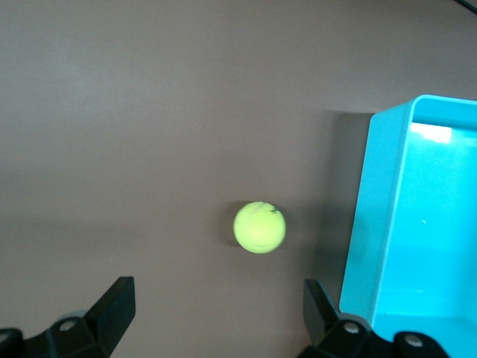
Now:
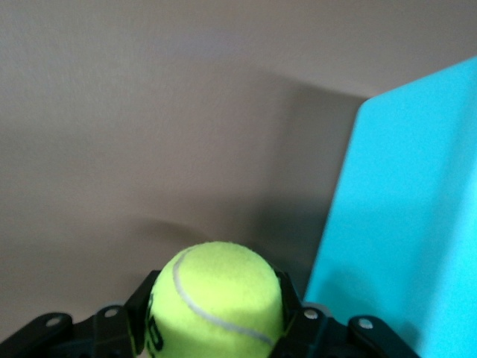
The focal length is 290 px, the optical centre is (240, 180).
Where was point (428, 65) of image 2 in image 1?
[399, 91]
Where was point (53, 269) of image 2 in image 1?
[248, 202]
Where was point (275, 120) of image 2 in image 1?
[329, 130]
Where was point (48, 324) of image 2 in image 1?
on the gripper
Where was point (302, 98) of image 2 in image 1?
[340, 118]
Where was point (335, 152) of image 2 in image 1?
[358, 139]
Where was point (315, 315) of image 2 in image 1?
on the gripper
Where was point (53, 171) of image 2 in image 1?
[244, 164]
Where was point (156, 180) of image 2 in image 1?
[283, 162]
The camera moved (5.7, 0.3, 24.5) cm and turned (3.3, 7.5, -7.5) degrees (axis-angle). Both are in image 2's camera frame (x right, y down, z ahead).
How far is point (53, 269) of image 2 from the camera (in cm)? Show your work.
Match in image 1: (248, 202)
Lens distortion: small
Corrected for the turn = (248, 202) rotated by (-3.3, -7.5, 7.5) degrees = (206, 217)
Disparity in x = 206 − 53 = 153 px
Pixels from centre = 206 − 240 = -34 px
Depth = (focal length × move right − pixels from centre × move ahead) ÷ disparity = (290 × 5.7 − (-34) × 24.5) ÷ 153 = (1653 − (-833)) ÷ 153 = 2486 ÷ 153 = 16.2 cm
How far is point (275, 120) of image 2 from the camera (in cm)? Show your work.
Match in image 1: (329, 130)
Lens distortion: small
Corrected for the turn = (329, 130) rotated by (-3.3, -7.5, 7.5) degrees = (293, 157)
Disparity in y = 157 − 120 = 37 px
Pixels from centre = 157 − 180 = -23 px
Depth = (focal length × move down − pixels from centre × move ahead) ÷ disparity = (290 × 0.3 − (-23) × 24.5) ÷ 37 = (87 − (-563.5)) ÷ 37 = 650.5 ÷ 37 = 17.6 cm
